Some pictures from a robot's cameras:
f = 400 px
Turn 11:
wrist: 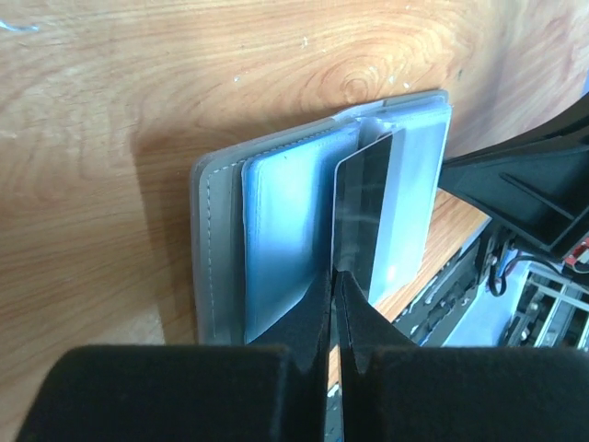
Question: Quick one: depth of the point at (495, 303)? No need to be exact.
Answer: 55 centimetres

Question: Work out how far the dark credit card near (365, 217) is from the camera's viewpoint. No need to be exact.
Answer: 15 centimetres

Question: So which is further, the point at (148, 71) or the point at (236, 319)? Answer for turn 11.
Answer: The point at (236, 319)

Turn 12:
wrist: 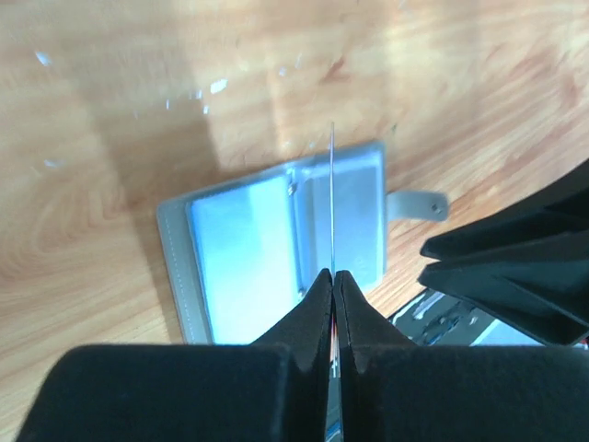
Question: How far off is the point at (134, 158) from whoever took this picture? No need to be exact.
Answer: 19 centimetres

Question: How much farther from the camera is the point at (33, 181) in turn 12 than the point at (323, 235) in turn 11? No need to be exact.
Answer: 3 centimetres

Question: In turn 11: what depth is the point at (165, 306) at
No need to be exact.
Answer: 12 centimetres

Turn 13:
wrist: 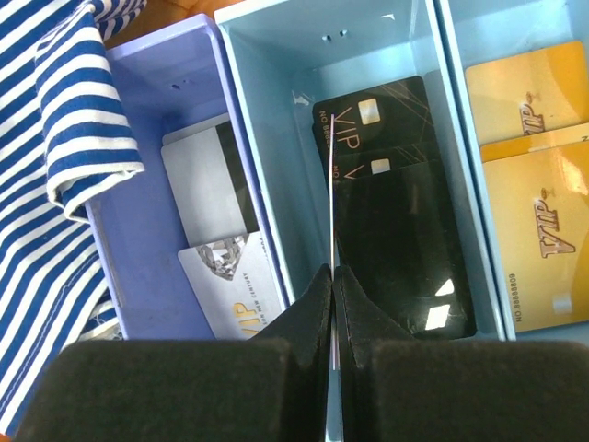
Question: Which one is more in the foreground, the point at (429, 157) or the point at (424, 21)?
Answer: The point at (424, 21)

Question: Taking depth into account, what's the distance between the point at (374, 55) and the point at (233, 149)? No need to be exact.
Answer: 9 centimetres

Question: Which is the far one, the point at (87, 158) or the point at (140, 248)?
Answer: The point at (140, 248)

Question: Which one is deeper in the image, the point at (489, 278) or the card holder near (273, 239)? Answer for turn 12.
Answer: The card holder near (273, 239)

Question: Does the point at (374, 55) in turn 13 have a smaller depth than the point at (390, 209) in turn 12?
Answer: Yes

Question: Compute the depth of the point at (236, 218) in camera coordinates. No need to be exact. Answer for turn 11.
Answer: 11 centimetres

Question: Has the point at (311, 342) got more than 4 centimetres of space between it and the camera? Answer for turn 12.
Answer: Yes

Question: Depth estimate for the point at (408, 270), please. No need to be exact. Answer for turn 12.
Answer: 33 centimetres

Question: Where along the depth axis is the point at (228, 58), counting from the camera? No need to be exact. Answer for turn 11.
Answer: 11 centimetres

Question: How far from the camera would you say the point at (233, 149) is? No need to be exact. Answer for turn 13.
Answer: 21 centimetres

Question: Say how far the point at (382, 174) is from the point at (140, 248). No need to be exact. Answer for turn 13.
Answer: 12 centimetres

